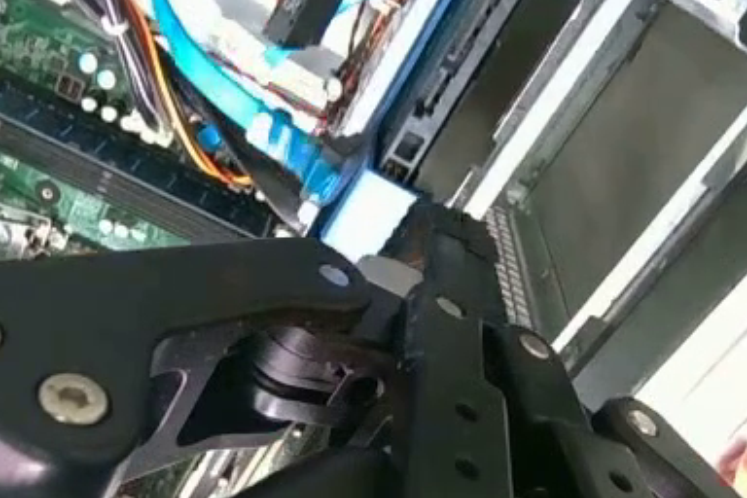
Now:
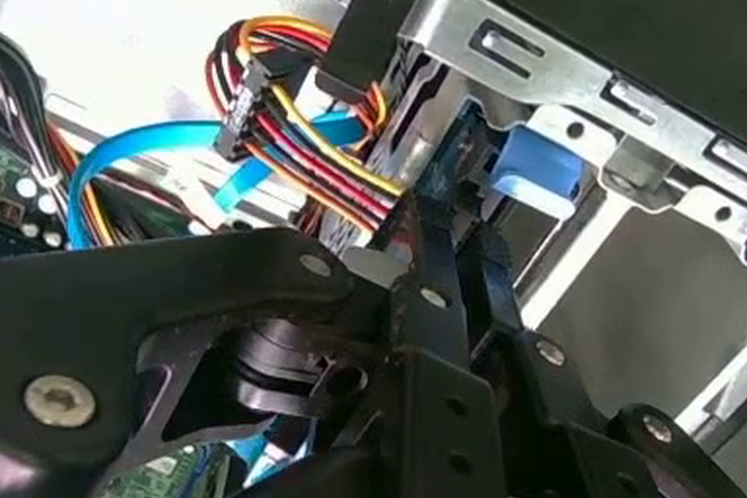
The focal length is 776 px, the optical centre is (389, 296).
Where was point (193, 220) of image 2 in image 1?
[245, 78]
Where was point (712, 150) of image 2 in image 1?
out of view
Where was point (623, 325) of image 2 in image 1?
[633, 177]
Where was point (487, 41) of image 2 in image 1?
out of view
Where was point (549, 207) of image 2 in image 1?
out of view
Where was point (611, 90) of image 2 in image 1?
out of view
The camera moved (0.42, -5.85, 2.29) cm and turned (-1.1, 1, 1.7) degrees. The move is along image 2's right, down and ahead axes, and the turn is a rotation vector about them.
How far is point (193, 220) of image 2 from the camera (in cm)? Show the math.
Same point in image 1: (245, 78)
Lens distortion: small
With the camera's turn undone = (245, 78) rotated by (1.1, -1, -1.7) degrees = (223, 66)
Parallax in y = 66 - 220 = -154 px
Pixels from centre = 66 - 296 = -230 px
Depth = (focal length * move down - pixels from centre * move ahead) / parallax = (776 * (-5.85) - (-230) * 2.29) / (-154) = (-4539.6 - (-526.7)) / (-154) = -4012.9 / (-154) = 26.1 cm
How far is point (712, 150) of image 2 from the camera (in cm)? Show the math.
Same point in image 1: out of view, so can't triangulate
Depth ~ 13.4 cm
